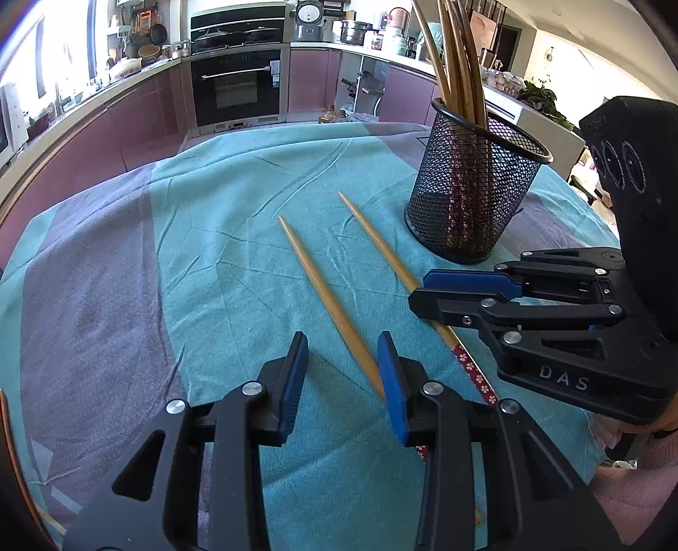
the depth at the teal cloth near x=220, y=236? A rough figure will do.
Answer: about 0.16 m
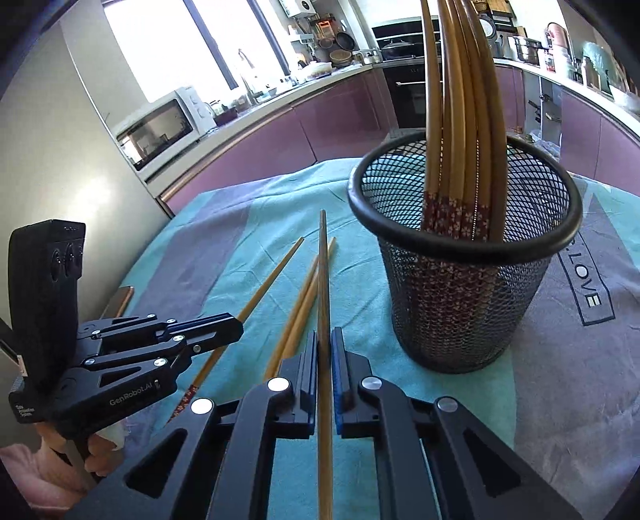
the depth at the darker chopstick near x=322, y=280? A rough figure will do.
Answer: about 0.15 m
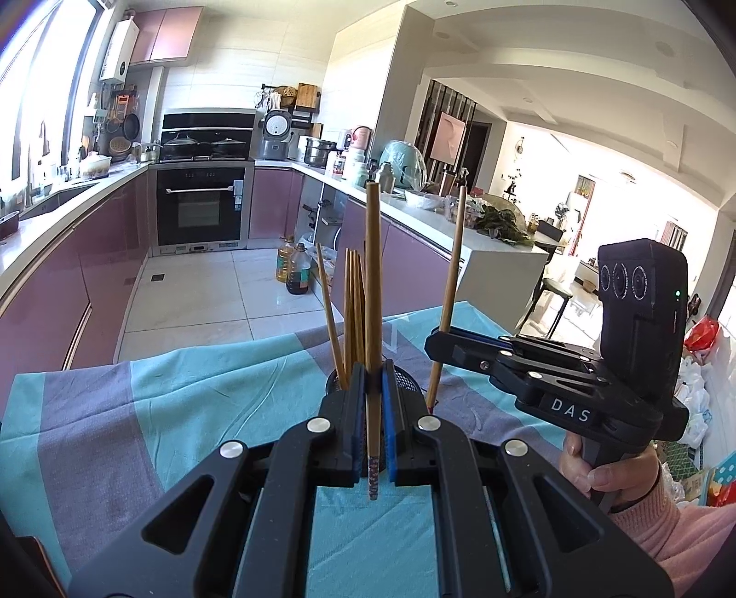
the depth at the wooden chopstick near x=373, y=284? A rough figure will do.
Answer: about 0.11 m
